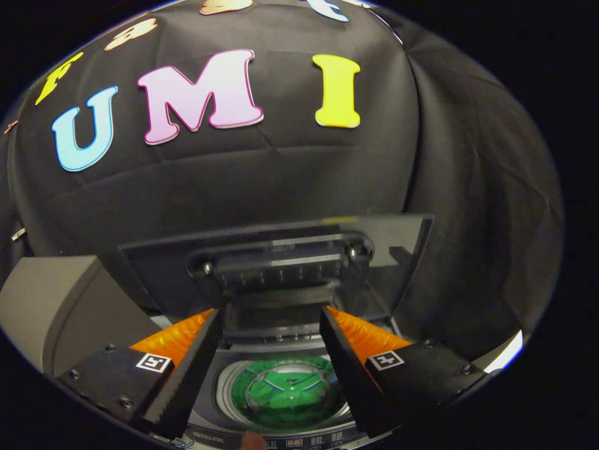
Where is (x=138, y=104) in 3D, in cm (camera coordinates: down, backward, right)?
(-40.1, -32.9, -42.4)

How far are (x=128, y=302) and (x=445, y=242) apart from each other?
2.809ft

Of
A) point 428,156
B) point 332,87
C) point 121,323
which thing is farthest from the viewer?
point 428,156

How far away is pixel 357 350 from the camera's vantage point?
0.085 m

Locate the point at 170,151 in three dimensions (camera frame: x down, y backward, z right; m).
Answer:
(-0.237, -0.441, -0.342)

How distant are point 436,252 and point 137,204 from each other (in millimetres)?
1025

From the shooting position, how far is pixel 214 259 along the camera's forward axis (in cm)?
17.7

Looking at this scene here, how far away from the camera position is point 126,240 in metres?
0.520

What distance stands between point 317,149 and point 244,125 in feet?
0.701

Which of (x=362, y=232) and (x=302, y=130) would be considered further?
(x=302, y=130)

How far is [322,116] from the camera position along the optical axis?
500mm

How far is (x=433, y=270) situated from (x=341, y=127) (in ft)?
2.118

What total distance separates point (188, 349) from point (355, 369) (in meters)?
0.086

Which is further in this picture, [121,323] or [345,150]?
[345,150]

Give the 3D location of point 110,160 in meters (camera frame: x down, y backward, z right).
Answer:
(-0.235, -0.380, -0.546)

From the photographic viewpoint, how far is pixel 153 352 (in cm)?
6.4

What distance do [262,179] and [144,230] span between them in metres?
0.432

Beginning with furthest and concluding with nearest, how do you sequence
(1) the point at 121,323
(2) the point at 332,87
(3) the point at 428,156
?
(3) the point at 428,156, (2) the point at 332,87, (1) the point at 121,323

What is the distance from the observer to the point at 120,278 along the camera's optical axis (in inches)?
22.83

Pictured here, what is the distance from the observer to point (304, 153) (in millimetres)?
547

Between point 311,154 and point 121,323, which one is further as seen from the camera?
point 311,154

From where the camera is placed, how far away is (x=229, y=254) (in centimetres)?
17.6

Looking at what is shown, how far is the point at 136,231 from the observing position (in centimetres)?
51.9
